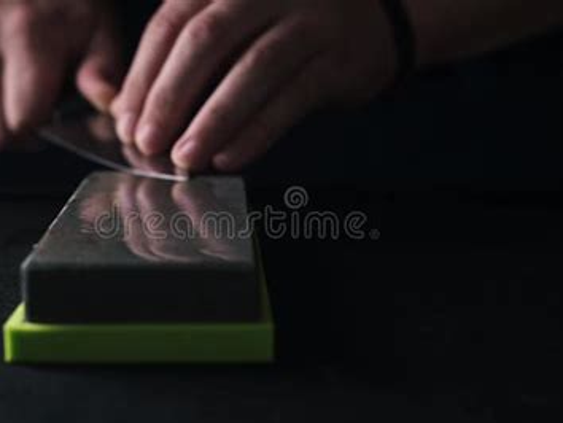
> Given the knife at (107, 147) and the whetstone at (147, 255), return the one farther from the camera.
the knife
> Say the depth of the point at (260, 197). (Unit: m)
around 0.612 meters
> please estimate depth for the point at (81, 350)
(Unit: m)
around 0.417 meters
